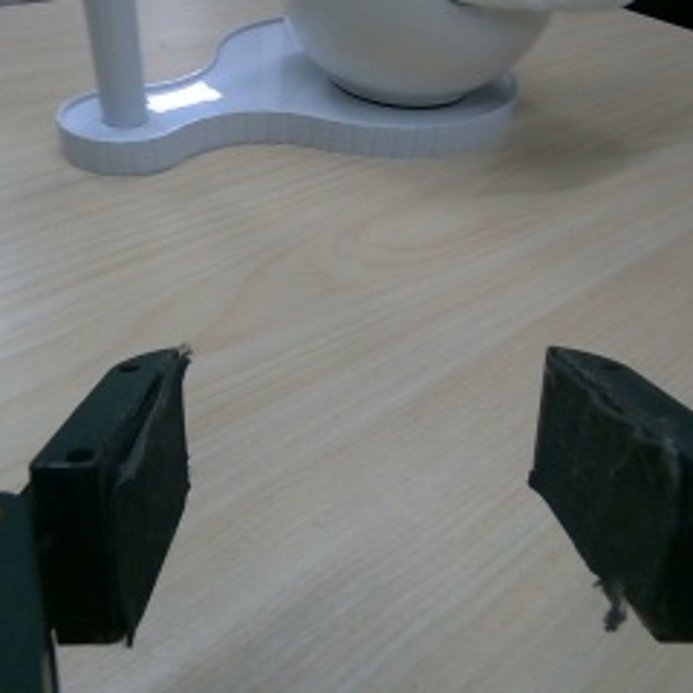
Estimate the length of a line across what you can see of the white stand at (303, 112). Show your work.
Real size ≈ 18.9 cm
Endpoints: (100, 85), (495, 138)
Apparent size = √((495 - 100)² + (138 - 85)²) = 399 px
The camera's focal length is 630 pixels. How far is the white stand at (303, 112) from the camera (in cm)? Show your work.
Distance from the camera = focal length · real size / apparent size = 630 · 18.9 / 399 = 29.8 cm
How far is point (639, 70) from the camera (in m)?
0.414
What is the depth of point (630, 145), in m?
0.330
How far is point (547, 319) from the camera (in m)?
0.220
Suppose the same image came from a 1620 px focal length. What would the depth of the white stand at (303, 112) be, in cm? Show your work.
Distance from the camera = focal length · real size / apparent size = 1620 · 18.9 / 399 = 76.7 cm
